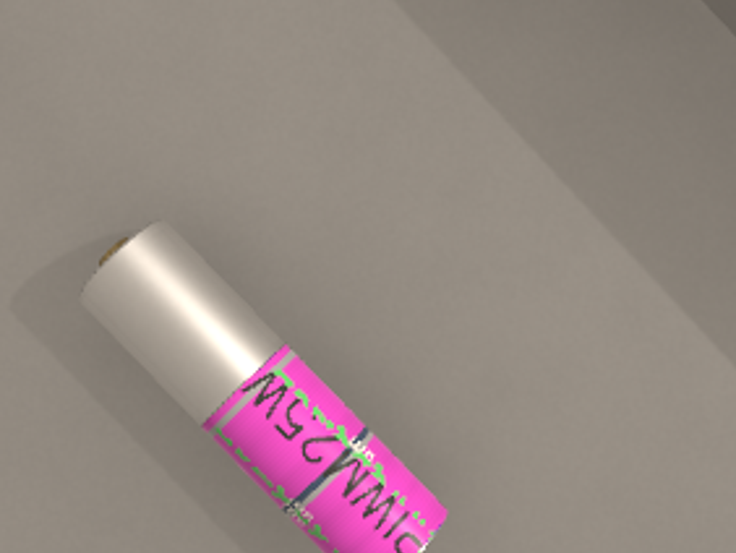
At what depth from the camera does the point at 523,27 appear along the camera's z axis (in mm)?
168

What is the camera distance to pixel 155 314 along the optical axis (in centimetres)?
15.8

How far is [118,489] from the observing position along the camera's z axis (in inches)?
6.82

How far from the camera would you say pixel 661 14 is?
0.547ft

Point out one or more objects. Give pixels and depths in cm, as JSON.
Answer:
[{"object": "battery", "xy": [262, 405], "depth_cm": 15.7}, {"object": "tray", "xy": [400, 160], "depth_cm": 16.9}]

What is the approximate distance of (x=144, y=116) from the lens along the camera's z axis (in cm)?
17.1

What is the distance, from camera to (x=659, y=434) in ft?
0.55

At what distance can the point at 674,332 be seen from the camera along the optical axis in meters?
0.17

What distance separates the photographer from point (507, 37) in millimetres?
168
